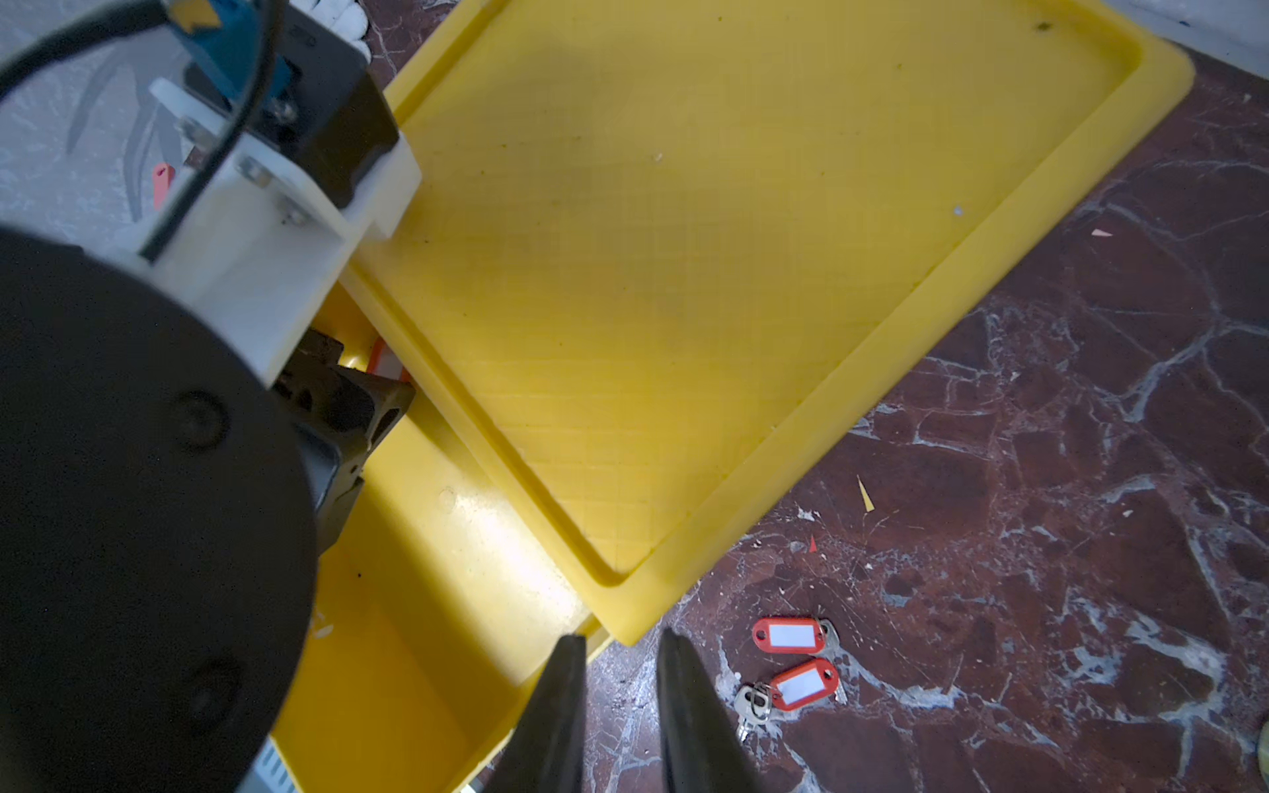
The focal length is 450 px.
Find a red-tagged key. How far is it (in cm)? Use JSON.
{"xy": [808, 681], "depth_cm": 31.3}
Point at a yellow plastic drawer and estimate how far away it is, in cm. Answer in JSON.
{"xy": [729, 196], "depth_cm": 13.4}
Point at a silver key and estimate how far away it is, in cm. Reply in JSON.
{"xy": [751, 703], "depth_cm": 32.1}
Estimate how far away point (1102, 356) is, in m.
0.299
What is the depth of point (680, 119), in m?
0.139
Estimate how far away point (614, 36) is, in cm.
14.5
